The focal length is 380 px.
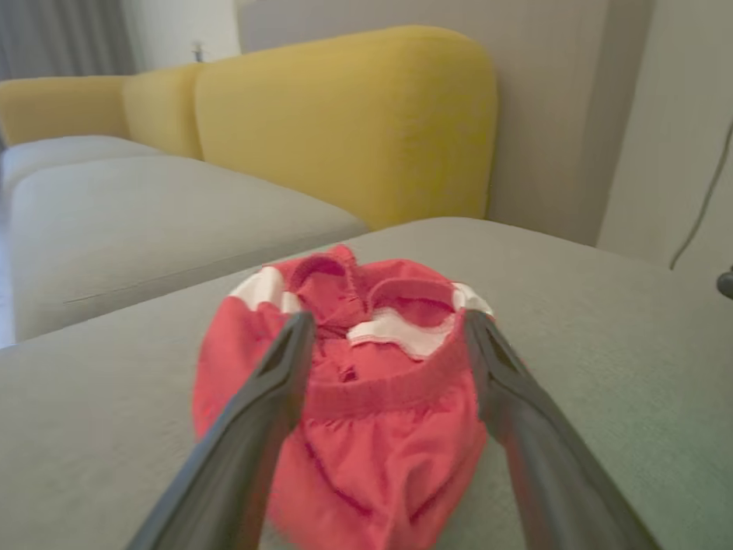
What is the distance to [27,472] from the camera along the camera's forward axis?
19.2 cm

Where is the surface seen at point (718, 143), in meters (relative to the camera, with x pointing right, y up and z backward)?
(0.746, 0.281, -0.753)

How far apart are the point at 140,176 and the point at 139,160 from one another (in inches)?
11.62

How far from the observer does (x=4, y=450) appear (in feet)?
0.67

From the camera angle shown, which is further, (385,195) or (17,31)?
(17,31)

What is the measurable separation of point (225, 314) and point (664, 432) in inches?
11.22

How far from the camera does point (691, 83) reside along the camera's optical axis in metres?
0.77

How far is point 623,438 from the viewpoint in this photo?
217 millimetres

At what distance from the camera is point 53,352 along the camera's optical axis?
0.30m

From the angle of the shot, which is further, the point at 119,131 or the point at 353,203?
the point at 119,131

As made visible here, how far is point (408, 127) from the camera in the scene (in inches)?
27.77

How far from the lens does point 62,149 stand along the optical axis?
1.61m

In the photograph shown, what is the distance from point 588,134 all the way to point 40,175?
4.687 feet

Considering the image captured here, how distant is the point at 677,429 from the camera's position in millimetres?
224

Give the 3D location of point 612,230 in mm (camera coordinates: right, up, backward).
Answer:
(646, 118, -965)

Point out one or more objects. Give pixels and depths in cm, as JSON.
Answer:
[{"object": "yellow backrest", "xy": [347, 120], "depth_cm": 78.9}]

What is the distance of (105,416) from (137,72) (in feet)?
11.94

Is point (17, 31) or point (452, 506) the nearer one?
point (452, 506)
